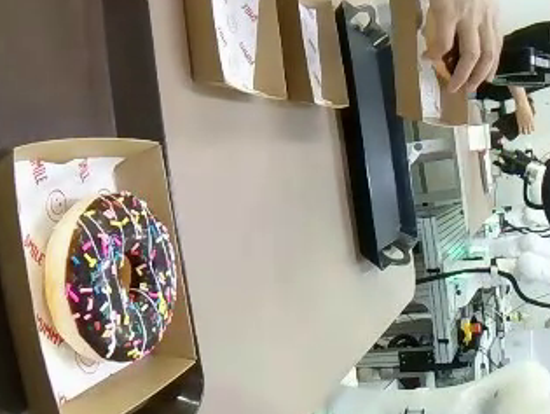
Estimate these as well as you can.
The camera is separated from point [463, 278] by 104 inches.
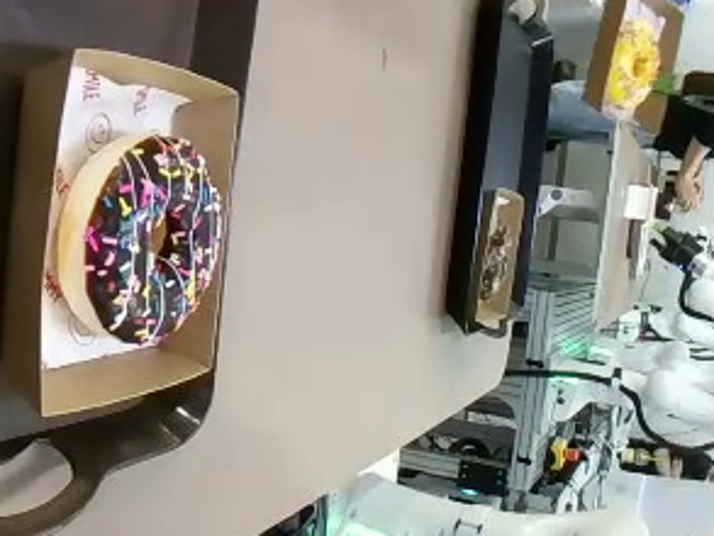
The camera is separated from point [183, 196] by 15 inches.
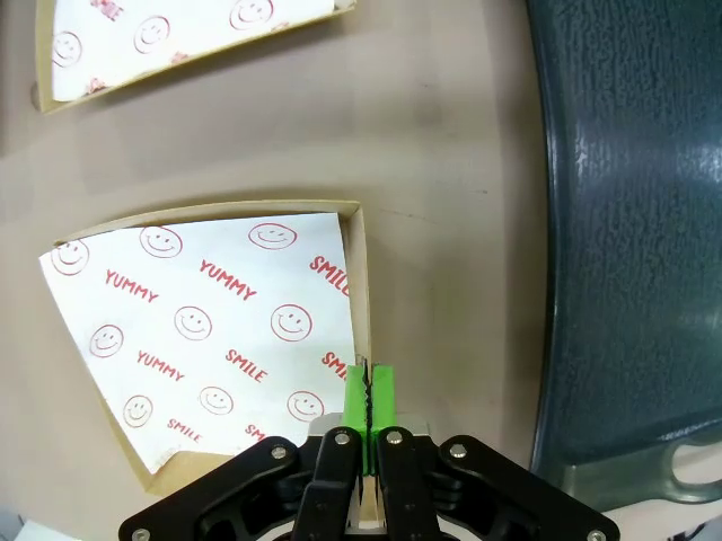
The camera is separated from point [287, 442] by 4 inches.
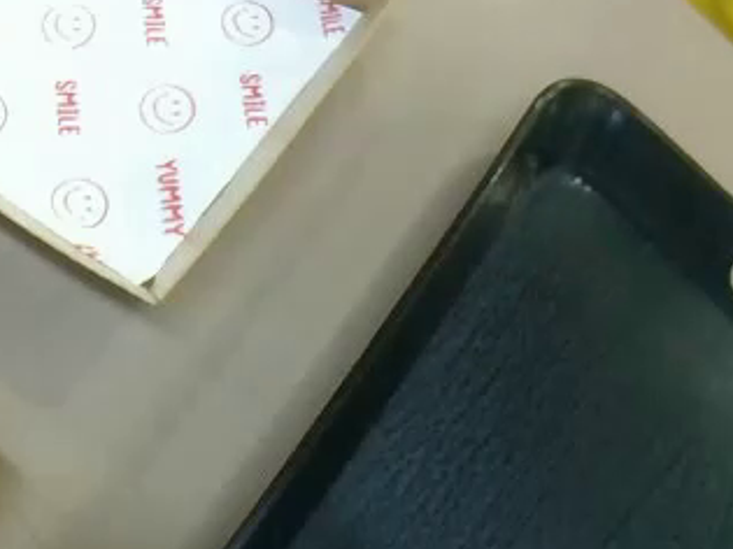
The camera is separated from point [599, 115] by 12 inches.
